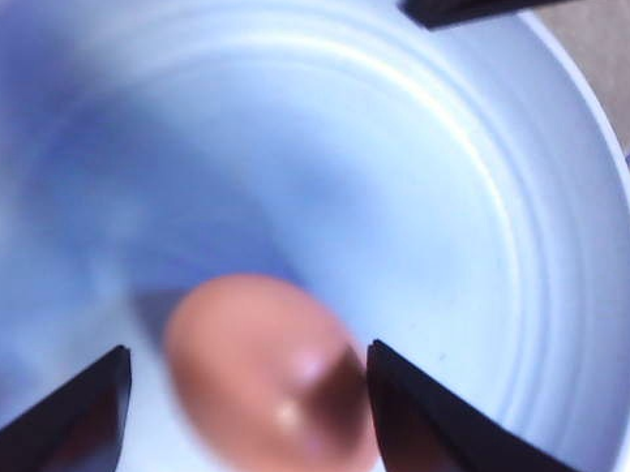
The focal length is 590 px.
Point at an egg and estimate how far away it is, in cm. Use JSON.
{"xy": [274, 386], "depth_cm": 12.0}
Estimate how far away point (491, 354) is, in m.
0.186
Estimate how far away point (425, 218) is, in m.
0.189
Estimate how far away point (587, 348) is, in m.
0.179
